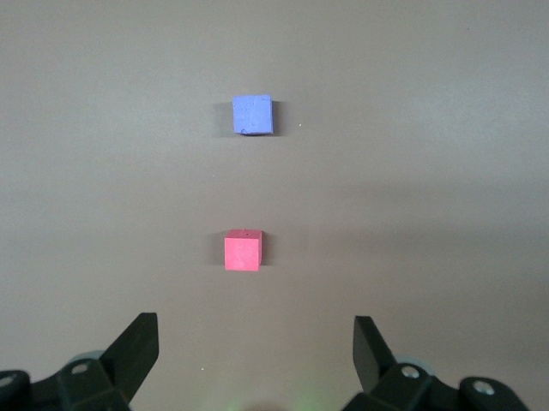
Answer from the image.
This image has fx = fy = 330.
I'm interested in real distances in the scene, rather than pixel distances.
The estimated distance from the spot at pixel (x=129, y=26) to the spot at pixel (x=355, y=265) is 592 mm.
The segment joining the spot at pixel (x=442, y=298) and the spot at pixel (x=339, y=137) has a length of 370 mm.
The spot at pixel (x=473, y=373) and the spot at pixel (x=23, y=303) are 925 mm apart.
